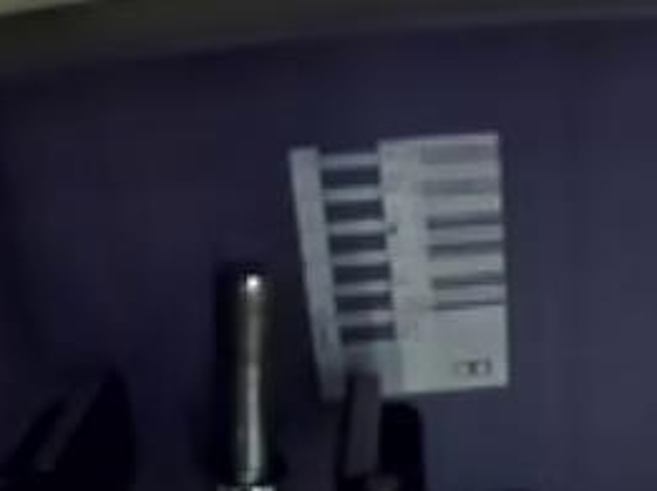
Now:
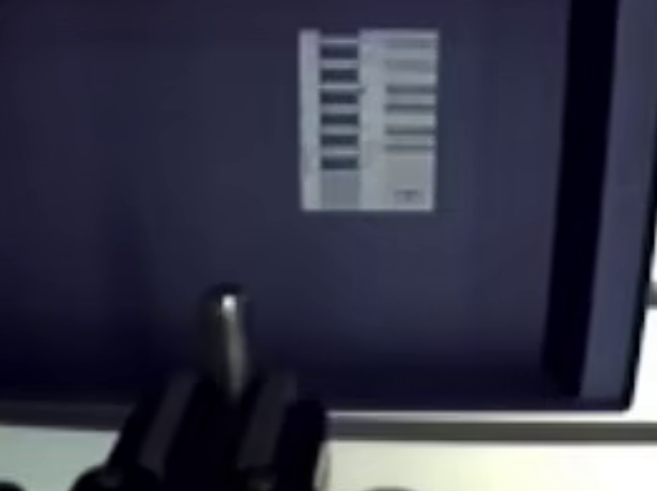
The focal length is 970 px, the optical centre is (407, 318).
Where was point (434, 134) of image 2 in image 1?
[502, 282]
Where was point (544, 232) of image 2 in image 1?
out of view
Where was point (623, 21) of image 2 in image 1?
out of view
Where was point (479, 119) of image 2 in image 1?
[567, 253]
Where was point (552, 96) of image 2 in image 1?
out of view
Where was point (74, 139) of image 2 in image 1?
out of view
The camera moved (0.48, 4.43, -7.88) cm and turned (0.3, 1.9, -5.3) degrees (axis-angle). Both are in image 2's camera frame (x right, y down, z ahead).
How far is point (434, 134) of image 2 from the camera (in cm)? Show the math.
Match in image 1: (502, 282)
Lens distortion: small
Corrected for the turn = (502, 282) rotated by (-0.3, -1.9, 5.3) degrees = (472, 295)
Shift in y = 295 − 134 = 161 px
Pixels from centre = 295 − 318 = -23 px
Depth = (focal length × move down − pixels from centre × move ahead) / shift = (970 × 4.43 − (-23) × (-7.88)) / 161 = (4297.1 − 181.24) / 161 = 4115.86 / 161 = 25.6 cm
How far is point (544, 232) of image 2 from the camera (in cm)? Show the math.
Match in image 1: out of view, so can't triangulate
Depth ≈ 26.7 cm
